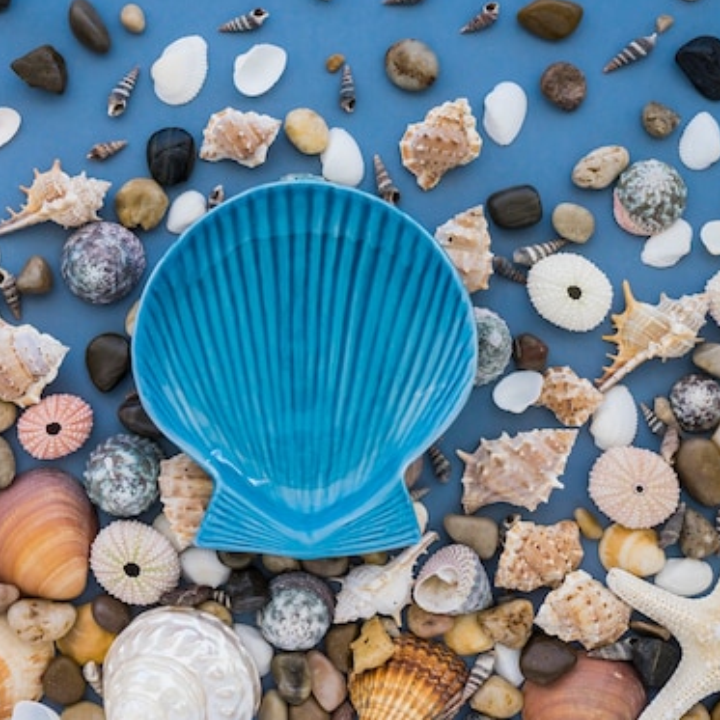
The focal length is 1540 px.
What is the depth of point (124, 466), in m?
0.696
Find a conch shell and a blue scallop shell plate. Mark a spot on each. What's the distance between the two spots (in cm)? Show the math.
Conch shell: at (56, 201), depth ≈ 69.7 cm
Blue scallop shell plate: at (304, 365), depth ≈ 70.0 cm
Difference in the image plane ≈ 13.4 cm
Depth difference = 70.0 − 69.7 = 0.3 cm
Straight-line distance = √(difference in the image plane² + depth difference²) = √(13.4² + 0.3²) = 13.4 cm
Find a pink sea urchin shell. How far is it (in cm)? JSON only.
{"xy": [55, 427], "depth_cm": 70.2}
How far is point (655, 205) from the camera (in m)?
0.700
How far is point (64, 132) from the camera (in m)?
0.719
